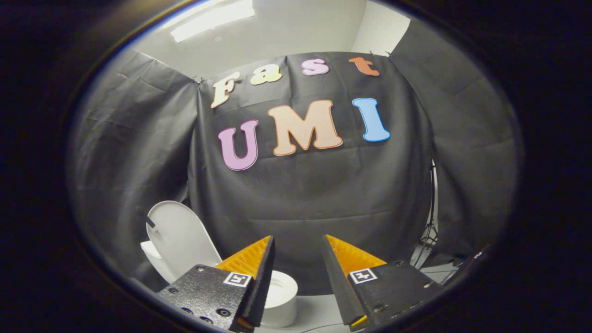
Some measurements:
The direct distance between the black cloth wall @ [314, 199] and the spot at pixel [401, 172] works out to 46.2 cm.
Of the spot at pixel [308, 128] and the spot at pixel [228, 92], the camera is farther from the spot at pixel [228, 92].
distance from the spot at pixel [242, 173] to the spot at pixel [308, 128] is roughly 42.5 cm
The distance between the lens and the spot at pixel [371, 120] is 66.9 cm.
Taking depth into account, the spot at pixel [258, 172] and the spot at pixel [228, 92] are 69.7 cm apart.
Between the spot at pixel [186, 189] and the spot at pixel [371, 120], the distance is 121.7 cm.
